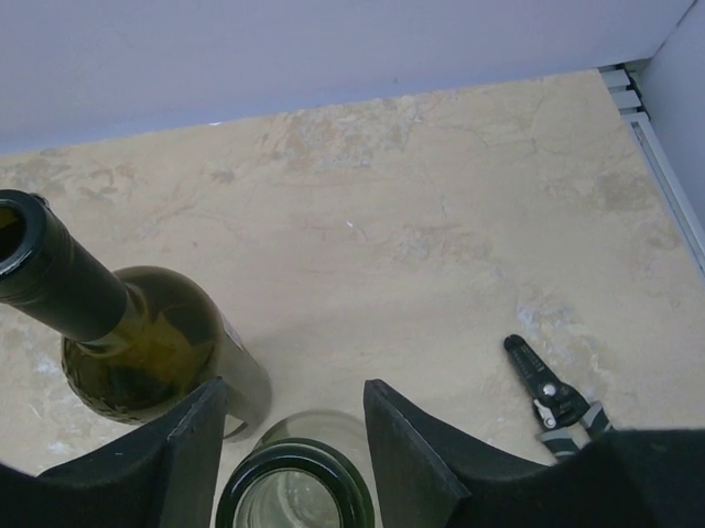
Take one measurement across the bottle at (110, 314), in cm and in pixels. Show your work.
Physical size ~ 5.8 cm
Endpoints: (63, 365), (156, 267)
Size in the image = sqrt((156 - 63)**2 + (365 - 267)**2) = 135 px
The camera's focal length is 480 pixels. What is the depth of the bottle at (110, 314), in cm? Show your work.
Depth = focal length * physical size / size in the image = 480 * 5.8 / 135 = 20.6 cm
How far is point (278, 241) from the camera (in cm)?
44.6
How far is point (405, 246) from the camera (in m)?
0.435
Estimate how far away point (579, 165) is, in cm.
45.5
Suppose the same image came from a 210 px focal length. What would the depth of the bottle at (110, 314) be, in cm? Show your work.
Depth = focal length * physical size / size in the image = 210 * 5.8 / 135 = 9.0 cm
